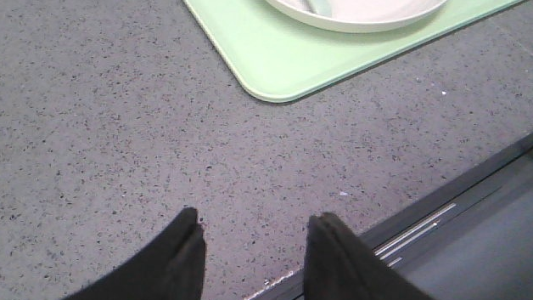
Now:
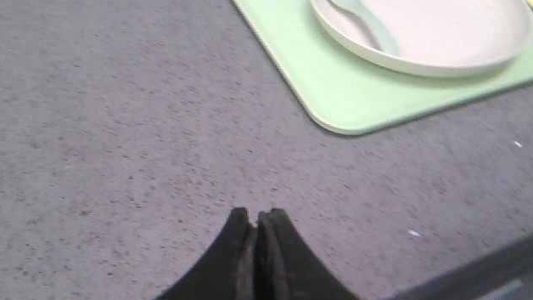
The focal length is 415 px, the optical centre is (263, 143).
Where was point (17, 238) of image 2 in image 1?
out of view
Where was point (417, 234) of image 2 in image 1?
[347, 195]
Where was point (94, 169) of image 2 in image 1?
[22, 166]
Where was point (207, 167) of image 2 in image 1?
[139, 152]
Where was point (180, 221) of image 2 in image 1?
[114, 213]
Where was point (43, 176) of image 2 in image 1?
out of view
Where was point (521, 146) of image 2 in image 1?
[446, 95]
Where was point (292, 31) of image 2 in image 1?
out of view
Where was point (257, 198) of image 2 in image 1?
[192, 179]
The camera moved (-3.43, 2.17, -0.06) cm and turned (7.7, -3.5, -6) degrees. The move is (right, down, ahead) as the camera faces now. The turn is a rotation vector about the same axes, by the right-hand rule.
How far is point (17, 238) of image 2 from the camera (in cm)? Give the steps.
Match in image 1: out of view, so can't triangulate
Estimated depth ≈ 28.0 cm
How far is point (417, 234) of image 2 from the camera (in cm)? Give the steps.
Match in image 1: (347, 195)
Lens distortion: small
With the camera's turn undone = (347, 195) rotated by (-7.7, 3.5, 6) degrees = (367, 264)
Disparity in x = 367 − 417 = -50 px
Pixels from centre = 367 − 263 = 104 px
Depth = (focal length × move right − pixels from centre × move ahead) ÷ disparity = (415 × (-3.43) − 104 × (-0.06)) ÷ (-50) = (-1423.45 − (-6.24)) ÷ (-50) = -1417.21 ÷ (-50) = 28.3 cm
